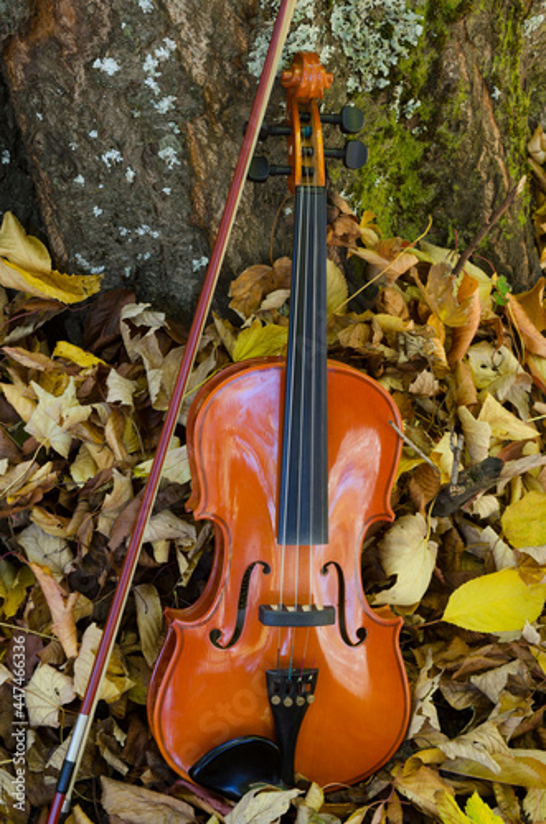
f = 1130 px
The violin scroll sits 927 millimetres from the camera.
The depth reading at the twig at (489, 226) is 1057 millimetres.
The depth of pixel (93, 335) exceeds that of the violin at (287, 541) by 168 millimetres.
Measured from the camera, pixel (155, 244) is 1034 millimetres away.
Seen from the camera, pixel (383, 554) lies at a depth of 980 millimetres.
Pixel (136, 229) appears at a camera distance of 1029 millimetres.
